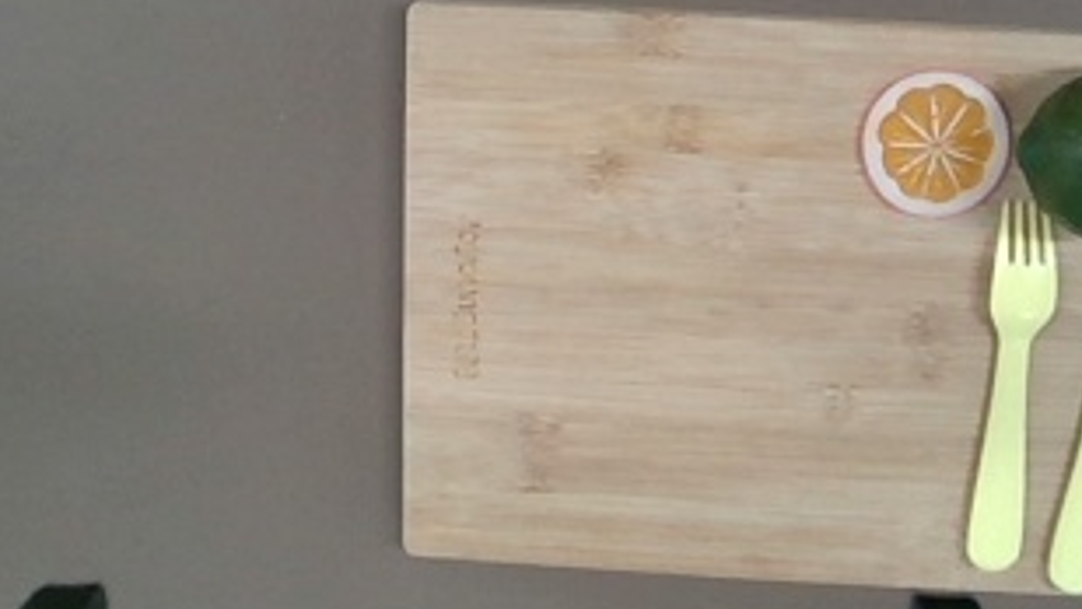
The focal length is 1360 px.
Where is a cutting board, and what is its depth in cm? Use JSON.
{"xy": [691, 358], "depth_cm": 55.4}
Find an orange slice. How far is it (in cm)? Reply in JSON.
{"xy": [933, 138], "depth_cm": 52.5}
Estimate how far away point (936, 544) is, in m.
0.568
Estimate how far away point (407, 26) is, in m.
0.535
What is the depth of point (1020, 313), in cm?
53.5
